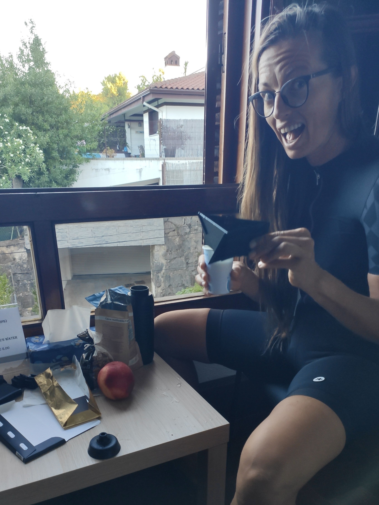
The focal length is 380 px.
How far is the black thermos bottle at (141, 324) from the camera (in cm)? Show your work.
Edges: (139, 285), (150, 362)
True size: about 22.5 cm
Size in pixels = sqrt((150 - 139)^2 + (362 - 285)^2) = 78 px
Depth = focal length * true size / size in pixels = 380 * 22.5 / 78 = 109.6 cm
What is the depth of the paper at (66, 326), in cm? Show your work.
Edges: (42, 327), (90, 319)
True size: about 14.2 cm
Size in pixels = sqrt((90 - 42)^2 + (327 - 319)^2) = 49 px
Depth = focal length * true size / size in pixels = 380 * 14.2 / 49 = 110.1 cm
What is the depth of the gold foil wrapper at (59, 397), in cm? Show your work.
Edges: (49, 367), (76, 426)
True size: about 15.2 cm
Size in pixels = sqrt((76 - 49)^2 + (426 - 367)^2) = 65 px
Depth = focal length * true size / size in pixels = 380 * 15.2 / 65 = 88.9 cm
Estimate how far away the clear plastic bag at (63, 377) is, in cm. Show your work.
Edges: (23, 398), (88, 387)
True size: about 17.7 cm
Size in pixels = sqrt((88 - 23)^2 + (398 - 387)^2) = 66 px
Depth = focal length * true size / size in pixels = 380 * 17.7 / 66 = 101.9 cm
